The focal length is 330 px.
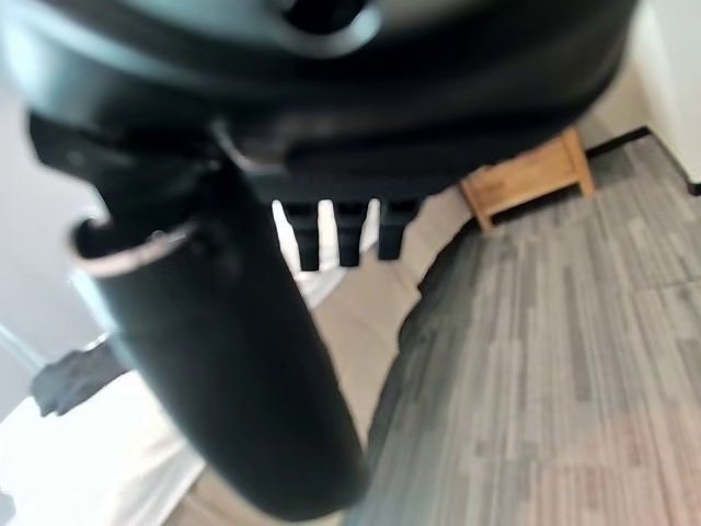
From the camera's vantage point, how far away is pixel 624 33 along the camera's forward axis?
57 mm

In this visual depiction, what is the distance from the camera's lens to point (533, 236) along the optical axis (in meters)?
1.410

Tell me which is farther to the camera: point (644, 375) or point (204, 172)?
point (644, 375)

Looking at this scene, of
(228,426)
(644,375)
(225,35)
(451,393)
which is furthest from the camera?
(451,393)

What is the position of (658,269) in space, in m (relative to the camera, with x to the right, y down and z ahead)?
(0.852, -0.015, 0.904)

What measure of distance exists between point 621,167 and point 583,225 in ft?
1.304

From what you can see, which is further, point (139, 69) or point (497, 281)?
point (497, 281)

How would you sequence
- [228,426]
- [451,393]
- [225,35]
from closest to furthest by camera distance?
[225,35] → [228,426] → [451,393]

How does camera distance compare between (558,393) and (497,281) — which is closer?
(558,393)

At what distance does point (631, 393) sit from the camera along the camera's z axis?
2.315ft

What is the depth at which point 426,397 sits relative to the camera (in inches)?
41.99

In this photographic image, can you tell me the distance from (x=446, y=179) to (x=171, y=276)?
0.060m

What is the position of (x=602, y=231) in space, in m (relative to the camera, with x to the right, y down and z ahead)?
(0.891, -0.150, 1.160)

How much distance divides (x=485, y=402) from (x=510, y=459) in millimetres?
173

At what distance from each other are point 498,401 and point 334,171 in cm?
98.9

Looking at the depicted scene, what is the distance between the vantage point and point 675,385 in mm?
664

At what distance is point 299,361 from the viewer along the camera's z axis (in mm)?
74

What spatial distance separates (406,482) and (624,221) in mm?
1110

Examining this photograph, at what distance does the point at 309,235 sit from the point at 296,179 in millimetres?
79

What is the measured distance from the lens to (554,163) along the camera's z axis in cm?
137.6

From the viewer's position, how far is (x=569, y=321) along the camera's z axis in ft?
3.130

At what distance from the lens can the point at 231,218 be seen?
0.205 feet

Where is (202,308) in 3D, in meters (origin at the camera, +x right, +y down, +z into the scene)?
(-0.027, 0.006, 0.061)
